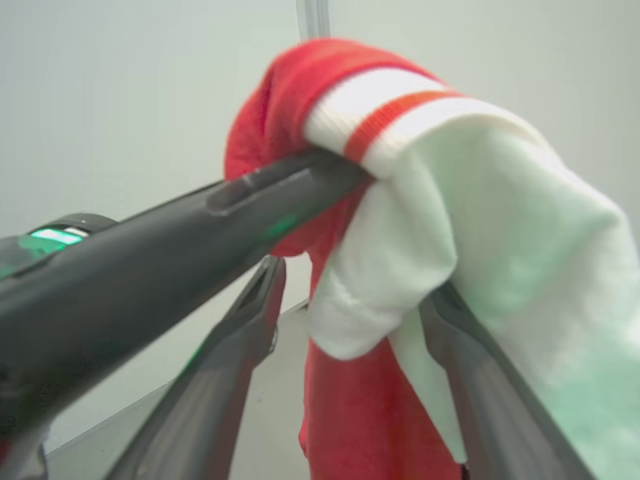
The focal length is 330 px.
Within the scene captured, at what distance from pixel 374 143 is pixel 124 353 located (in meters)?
0.068

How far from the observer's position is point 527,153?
60 millimetres

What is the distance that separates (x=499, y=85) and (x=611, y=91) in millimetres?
178

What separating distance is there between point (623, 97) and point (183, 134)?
75.7cm

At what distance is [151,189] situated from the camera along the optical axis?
0.629 meters

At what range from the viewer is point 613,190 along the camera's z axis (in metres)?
0.521

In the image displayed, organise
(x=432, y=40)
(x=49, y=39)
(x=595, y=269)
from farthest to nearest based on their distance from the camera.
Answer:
(x=432, y=40), (x=49, y=39), (x=595, y=269)

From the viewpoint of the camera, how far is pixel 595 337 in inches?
2.54

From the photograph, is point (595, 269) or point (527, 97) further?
point (527, 97)

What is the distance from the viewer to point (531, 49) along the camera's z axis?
0.536m

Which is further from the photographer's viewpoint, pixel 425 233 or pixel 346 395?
pixel 346 395

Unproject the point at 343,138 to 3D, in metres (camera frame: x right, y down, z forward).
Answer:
(0.005, -0.020, 0.065)

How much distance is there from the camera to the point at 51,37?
479 millimetres

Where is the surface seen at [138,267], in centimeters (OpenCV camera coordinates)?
(-3.7, 0.6, 6.8)

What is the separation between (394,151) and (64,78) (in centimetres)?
64.1

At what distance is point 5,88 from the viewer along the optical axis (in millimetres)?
462

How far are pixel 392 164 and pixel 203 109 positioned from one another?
0.685m

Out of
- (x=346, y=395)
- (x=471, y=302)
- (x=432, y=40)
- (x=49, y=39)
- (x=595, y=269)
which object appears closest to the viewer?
(x=595, y=269)

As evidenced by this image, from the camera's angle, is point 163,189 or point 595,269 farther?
point 163,189

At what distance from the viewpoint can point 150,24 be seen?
556mm

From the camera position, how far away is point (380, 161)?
0.205 ft

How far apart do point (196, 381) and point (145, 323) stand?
0.054 feet

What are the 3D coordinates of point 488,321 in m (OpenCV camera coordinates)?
(0.042, 0.020, 0.080)
